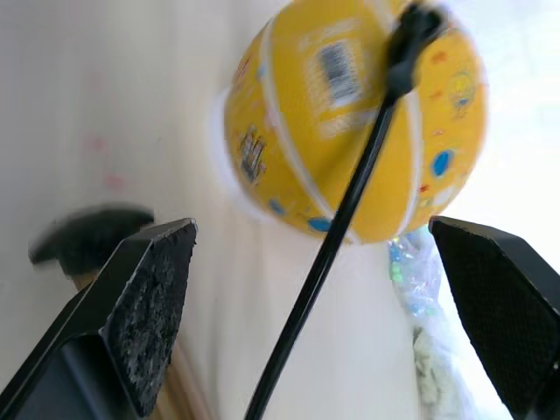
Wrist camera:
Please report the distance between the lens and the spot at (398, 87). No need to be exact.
The spot at (398, 87) is at a depth of 12 cm.

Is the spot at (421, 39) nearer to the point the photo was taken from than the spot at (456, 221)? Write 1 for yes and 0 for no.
0

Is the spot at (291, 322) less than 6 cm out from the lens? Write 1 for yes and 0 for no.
0

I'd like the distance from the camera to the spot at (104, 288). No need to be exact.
The estimated depth of the spot at (104, 288) from the camera is 6 cm.

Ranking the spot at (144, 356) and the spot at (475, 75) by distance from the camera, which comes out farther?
Of the spot at (144, 356) and the spot at (475, 75), the more distant from the viewpoint is the spot at (475, 75).

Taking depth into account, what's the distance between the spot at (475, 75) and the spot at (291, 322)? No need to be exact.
Measured point to point, the spot at (475, 75) and the spot at (291, 322) are 13 cm apart.

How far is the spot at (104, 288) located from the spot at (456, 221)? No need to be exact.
The vector from the spot at (104, 288) to the spot at (456, 221) has a length of 9 cm.

